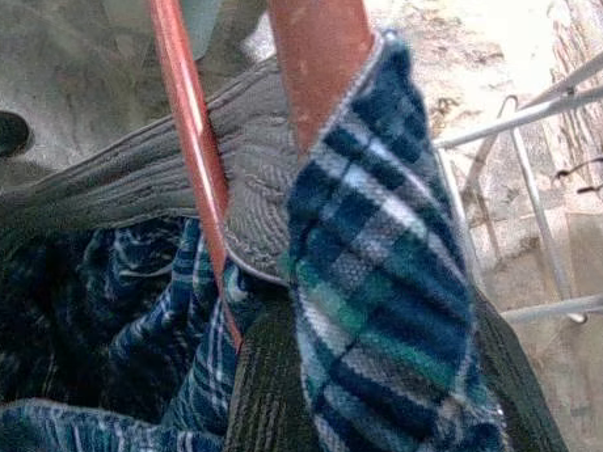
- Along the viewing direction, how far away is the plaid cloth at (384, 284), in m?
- The plaid cloth at (384, 284) sits about 0.056 metres away.
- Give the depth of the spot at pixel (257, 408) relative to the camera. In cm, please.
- I'd say 6.2 centimetres.
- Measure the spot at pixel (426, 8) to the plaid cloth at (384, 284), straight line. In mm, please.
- About 1251 millimetres, straight-line.
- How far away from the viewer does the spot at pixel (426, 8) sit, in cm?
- The depth is 117.0 centimetres.
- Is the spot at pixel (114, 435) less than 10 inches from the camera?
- yes
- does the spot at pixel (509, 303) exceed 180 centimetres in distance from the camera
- no
